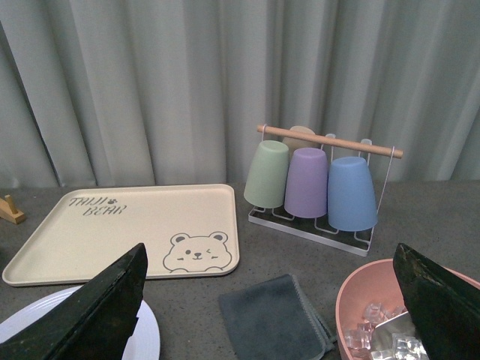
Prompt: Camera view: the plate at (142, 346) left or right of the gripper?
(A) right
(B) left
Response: (B) left

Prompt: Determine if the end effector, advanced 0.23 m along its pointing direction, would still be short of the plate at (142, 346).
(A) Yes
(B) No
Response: (B) No

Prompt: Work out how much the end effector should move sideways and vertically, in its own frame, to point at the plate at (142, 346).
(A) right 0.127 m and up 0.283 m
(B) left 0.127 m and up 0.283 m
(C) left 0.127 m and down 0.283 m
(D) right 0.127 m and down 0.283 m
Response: (C) left 0.127 m and down 0.283 m

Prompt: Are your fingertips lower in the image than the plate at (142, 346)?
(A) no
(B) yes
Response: (A) no

